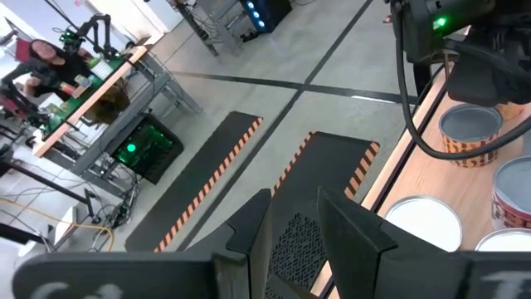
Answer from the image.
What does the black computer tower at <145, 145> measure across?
516 millimetres
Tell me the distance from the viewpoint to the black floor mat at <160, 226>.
2102 millimetres
